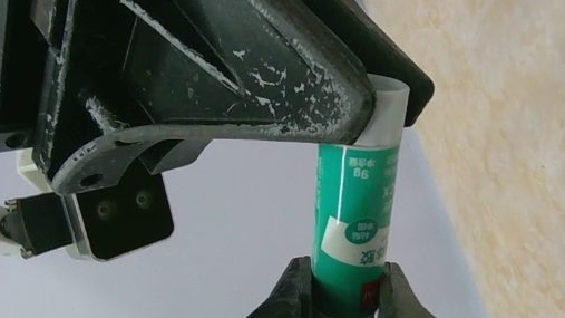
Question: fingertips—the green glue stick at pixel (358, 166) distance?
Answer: 53 millimetres

